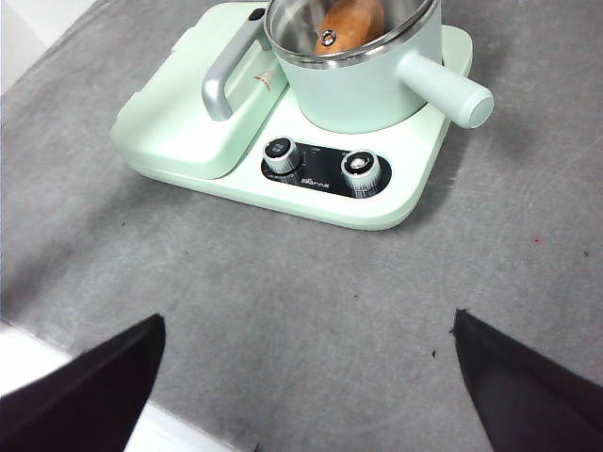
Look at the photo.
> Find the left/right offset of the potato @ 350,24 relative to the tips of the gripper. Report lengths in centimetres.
3.7 centimetres to the right
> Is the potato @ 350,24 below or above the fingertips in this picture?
above
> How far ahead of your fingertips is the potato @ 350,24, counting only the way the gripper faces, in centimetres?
approximately 31.7 centimetres
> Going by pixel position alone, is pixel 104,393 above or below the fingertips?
below
